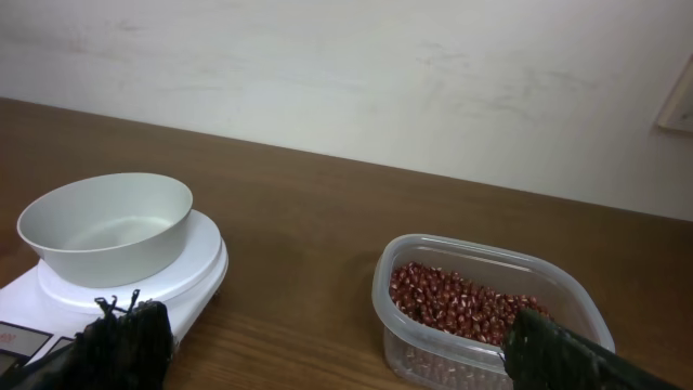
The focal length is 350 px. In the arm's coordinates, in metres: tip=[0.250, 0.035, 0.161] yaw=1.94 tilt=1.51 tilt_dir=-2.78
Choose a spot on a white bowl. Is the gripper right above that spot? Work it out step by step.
White bowl: at (102, 226)
Spot straight below the gripper: below the picture
Gap right in the picture ≈ -0.215 m
Gap up in the picture ≈ 0.202 m
Picture right, in the arm's axes = (cos(yaw), sin(yaw)) = (cos(1.94), sin(1.94)) = (-0.361, 0.933)
Picture up, in the arm's axes = (-sin(yaw), cos(yaw)) = (-0.933, -0.361)
Move = gap right × picture right + gap up × picture up = -0.215 × (-0.361, 0.933) + 0.202 × (-0.933, -0.361) = (-0.111, -0.274) m
Target = tip + move = (0.250, 0.035) + (-0.111, -0.274) = (0.139, -0.239) m
Distance to move = √((-0.111)² + (-0.274)²) = 0.296 m
Lined up (within 0.02 m)? 0.296 ≥ 0.02, so no
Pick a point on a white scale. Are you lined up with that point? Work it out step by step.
White scale: at (47, 304)
Spot straight below the gripper: below the picture
Gap right in the picture ≈ -0.218 m
Gap up in the picture ≈ 0.127 m
Picture right, in the arm's axes = (cos(yaw), sin(yaw)) = (cos(1.94), sin(1.94)) = (-0.361, 0.933)
Picture up, in the arm's axes = (-sin(yaw), cos(yaw)) = (-0.933, -0.361)
Move = gap right × picture right + gap up × picture up = -0.218 × (-0.361, 0.933) + 0.127 × (-0.933, -0.361) = (-0.040, -0.249) m
Target = tip + move = (0.250, 0.035) + (-0.040, -0.249) = (0.210, -0.214) m
Distance to move = √((-0.040)² + (-0.249)²) = 0.252 m
Lined up (within 0.02 m)? 0.252 ≥ 0.02, so no
